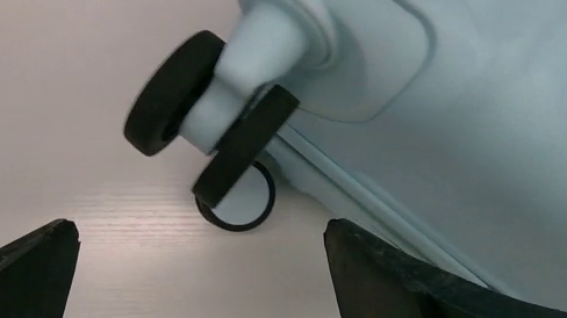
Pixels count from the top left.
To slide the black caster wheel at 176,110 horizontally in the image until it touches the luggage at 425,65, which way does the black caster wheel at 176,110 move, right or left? Right
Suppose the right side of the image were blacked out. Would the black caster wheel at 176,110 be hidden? No
